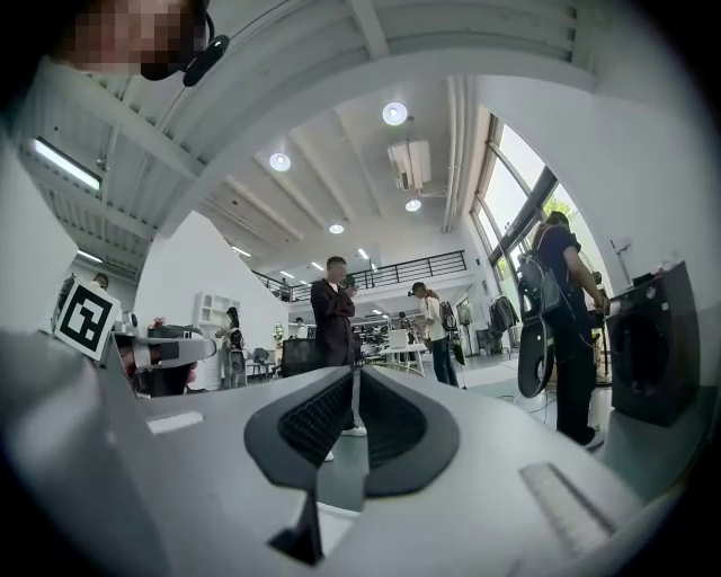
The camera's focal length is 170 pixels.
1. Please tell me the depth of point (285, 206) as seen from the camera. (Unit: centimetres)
564.7 cm
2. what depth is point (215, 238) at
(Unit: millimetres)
3080 mm
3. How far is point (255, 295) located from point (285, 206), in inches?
138.2 in
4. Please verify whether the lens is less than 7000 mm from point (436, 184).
Yes
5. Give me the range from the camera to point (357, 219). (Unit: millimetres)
6598 mm
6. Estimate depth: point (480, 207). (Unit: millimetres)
3876 mm
